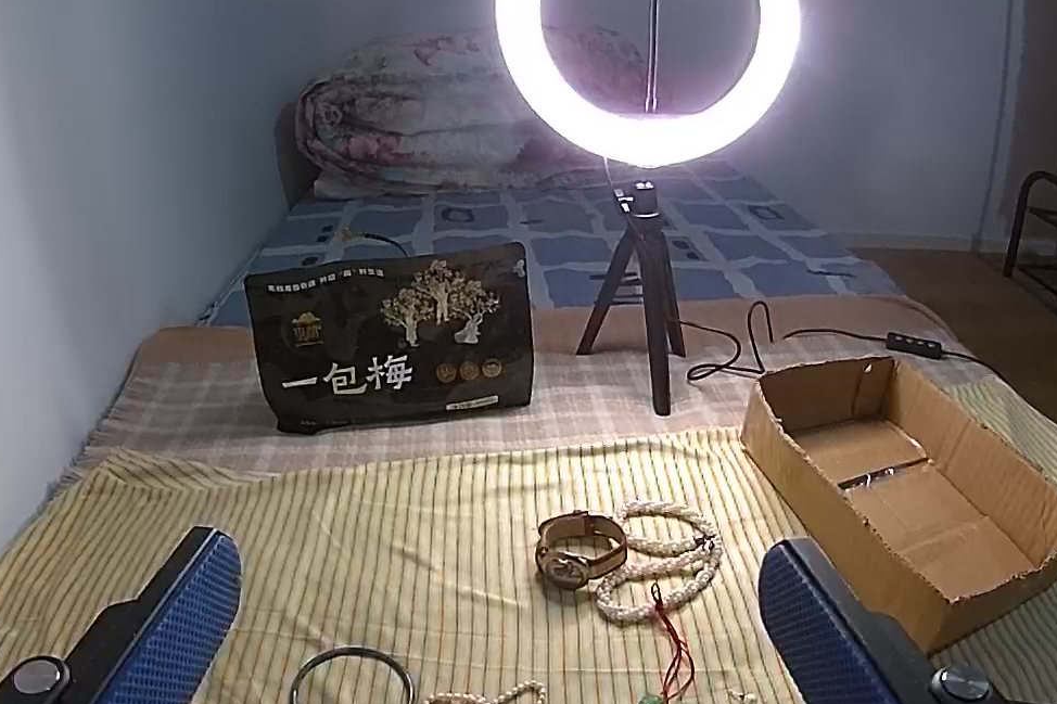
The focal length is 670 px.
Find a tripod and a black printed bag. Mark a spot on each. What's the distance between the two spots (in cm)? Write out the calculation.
Tripod: at (649, 274), depth ~ 58.5 cm
Black printed bag: at (393, 346), depth ~ 56.3 cm
Gap in the image plane ~ 23.3 cm
Depth gap = 58.5 - 56.3 = 2.2 cm
Distance = sqrt(gap in the image plane**2 + depth gap**2) = sqrt(23.3**2 + 2.2**2) = 23.4 cm
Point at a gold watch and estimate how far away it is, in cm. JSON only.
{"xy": [576, 548], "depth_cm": 44.4}
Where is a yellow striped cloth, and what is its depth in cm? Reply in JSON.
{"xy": [381, 513], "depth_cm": 47.7}
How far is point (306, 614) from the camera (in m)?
0.392
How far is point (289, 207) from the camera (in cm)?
131.1
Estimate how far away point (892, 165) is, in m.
1.798
